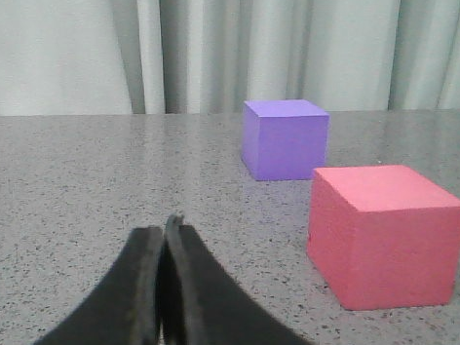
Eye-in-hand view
1. Tell me how wide the purple cube located at x=285, y=136 is. Use millimeters. Roughly is fine. Format: JSON
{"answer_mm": 80}
2. Checking: how far is the pink cube located at x=384, y=236 from my camera right now, in millimeters? Roughly is fine. Format: JSON
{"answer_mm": 242}
3. Measure the pink cube located at x=384, y=236 to the purple cube located at x=285, y=136, straight line. Use millimeters. Roughly is fine. Format: JSON
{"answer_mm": 181}
